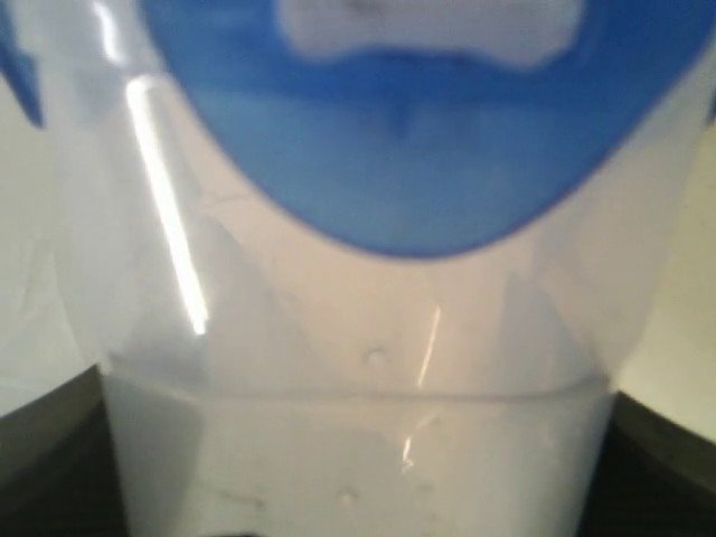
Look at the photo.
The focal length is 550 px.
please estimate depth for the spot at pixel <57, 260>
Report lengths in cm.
I'd estimate 45.3 cm.
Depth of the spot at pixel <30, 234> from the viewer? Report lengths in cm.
The camera is 45.6 cm from the spot at pixel <30, 234>.
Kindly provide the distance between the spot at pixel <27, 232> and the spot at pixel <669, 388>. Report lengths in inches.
They're about 18.3 in apart.
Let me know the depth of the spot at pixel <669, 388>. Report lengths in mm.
About 195 mm from the camera.
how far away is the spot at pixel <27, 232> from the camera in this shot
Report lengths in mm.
Maybe 456 mm.
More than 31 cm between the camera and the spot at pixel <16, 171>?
Yes
